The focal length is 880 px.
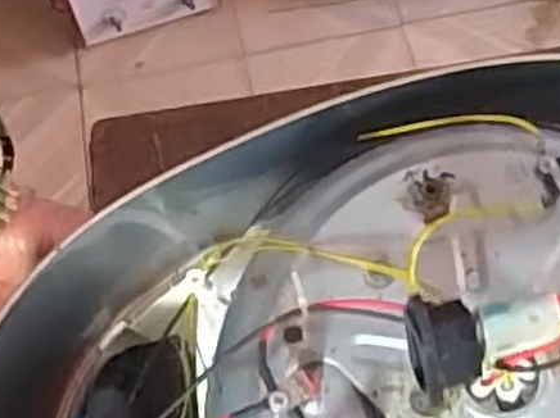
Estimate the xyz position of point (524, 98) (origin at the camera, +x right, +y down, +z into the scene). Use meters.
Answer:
(0.106, -0.048, 0.373)

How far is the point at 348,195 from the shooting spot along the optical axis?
1.131 feet

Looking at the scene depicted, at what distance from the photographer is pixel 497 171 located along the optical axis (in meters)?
0.335

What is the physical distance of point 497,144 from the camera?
0.342 m

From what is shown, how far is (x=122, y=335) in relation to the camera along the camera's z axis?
443 millimetres

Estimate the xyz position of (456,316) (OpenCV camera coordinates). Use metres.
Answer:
(0.055, 0.033, 0.270)

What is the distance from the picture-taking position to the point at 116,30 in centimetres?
152.5

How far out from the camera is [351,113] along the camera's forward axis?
0.387 metres

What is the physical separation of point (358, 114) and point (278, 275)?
9.0 centimetres

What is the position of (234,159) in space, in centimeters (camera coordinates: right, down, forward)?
(-2.0, -2.3, 40.9)

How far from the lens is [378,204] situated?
0.337 meters

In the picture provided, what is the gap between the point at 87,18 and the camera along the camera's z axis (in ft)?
4.877

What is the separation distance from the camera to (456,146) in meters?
0.345
